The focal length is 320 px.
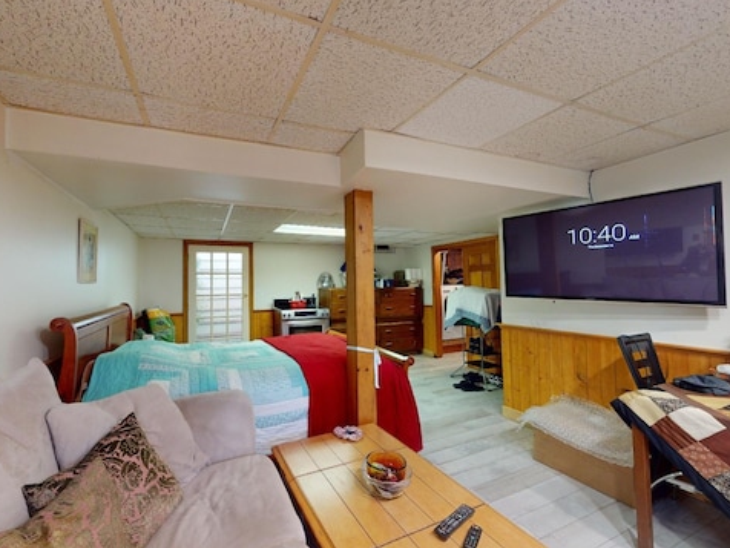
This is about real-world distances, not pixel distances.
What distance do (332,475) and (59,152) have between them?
2059 millimetres

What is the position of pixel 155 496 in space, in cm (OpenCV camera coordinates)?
(-79, 83, 107)

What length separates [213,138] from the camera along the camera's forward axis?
171 centimetres

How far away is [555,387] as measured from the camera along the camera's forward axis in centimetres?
305

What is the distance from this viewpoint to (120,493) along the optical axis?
96 cm

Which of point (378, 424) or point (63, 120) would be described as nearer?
point (63, 120)

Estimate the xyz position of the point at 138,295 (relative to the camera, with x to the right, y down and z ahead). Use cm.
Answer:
(-351, 33, 437)

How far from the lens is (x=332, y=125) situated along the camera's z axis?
1.73 m

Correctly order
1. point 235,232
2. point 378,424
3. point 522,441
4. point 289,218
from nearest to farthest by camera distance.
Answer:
point 378,424 → point 522,441 → point 289,218 → point 235,232

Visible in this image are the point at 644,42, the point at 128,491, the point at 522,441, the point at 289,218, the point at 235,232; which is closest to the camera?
the point at 128,491

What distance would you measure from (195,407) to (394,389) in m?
1.39

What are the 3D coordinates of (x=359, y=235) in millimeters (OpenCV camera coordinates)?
(-71, -263, 2168)

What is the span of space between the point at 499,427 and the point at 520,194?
6.92 feet

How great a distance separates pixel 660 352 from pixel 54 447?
345 cm

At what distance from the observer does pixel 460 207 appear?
294cm

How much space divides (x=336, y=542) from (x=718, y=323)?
8.49 ft

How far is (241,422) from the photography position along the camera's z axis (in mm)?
1642

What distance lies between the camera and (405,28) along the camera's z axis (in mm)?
1122

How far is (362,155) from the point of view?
179 centimetres

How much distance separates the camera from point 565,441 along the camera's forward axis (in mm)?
2403

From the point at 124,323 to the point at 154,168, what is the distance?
7.67 feet

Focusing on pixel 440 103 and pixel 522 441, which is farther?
pixel 522 441

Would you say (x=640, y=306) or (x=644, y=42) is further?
(x=640, y=306)
